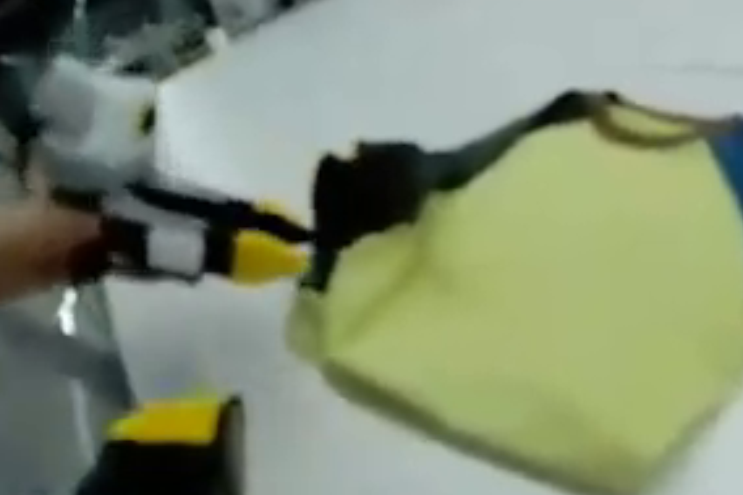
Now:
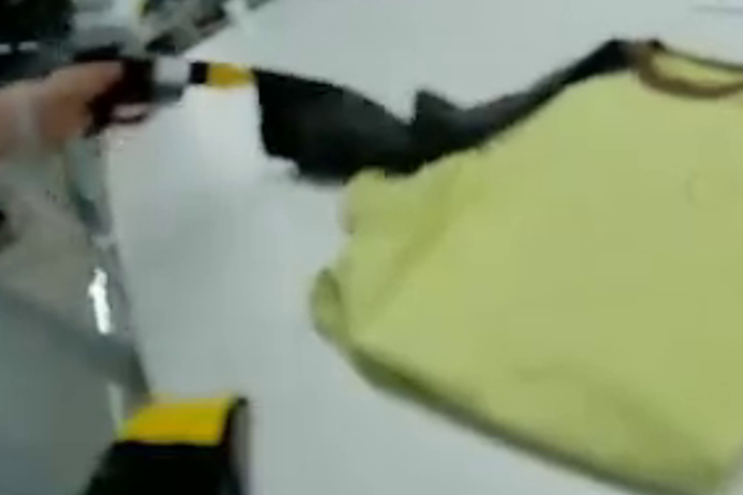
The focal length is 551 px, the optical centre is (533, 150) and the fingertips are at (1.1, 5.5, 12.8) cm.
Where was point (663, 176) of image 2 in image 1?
[611, 218]
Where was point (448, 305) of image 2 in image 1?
[417, 329]
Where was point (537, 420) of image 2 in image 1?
[489, 428]
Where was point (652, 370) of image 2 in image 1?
[589, 386]
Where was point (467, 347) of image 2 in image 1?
[432, 365]
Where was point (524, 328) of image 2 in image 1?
[480, 350]
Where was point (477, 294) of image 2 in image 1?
[440, 320]
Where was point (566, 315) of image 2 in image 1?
[517, 339]
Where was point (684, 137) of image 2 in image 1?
[631, 183]
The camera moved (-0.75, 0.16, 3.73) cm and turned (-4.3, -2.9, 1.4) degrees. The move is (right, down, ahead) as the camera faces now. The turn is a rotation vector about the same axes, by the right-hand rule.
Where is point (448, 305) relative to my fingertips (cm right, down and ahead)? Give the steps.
In image 1: (417, 329)
Lens distortion: too large to triangulate
Depth by eye ≈ 27.6 cm
Right of the camera ≈ -4.4 cm
Down from the camera ≈ 8.0 cm
From the fingertips = (right, down, depth) - fingertips = (-4.4, 8.0, 27.6) - (1.1, 5.5, 12.8) = (-5.5, 2.5, 14.8) cm
Between the fingers? no
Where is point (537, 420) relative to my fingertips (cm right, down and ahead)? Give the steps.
In image 1: (489, 428)
Lens distortion: too large to triangulate
Depth by eye ≈ 21.4 cm
Right of the camera ≈ 0.2 cm
Down from the camera ≈ 11.4 cm
From the fingertips = (right, down, depth) - fingertips = (0.2, 11.4, 21.4) - (1.1, 5.5, 12.8) = (-0.9, 5.9, 8.6) cm
Between the fingers? no
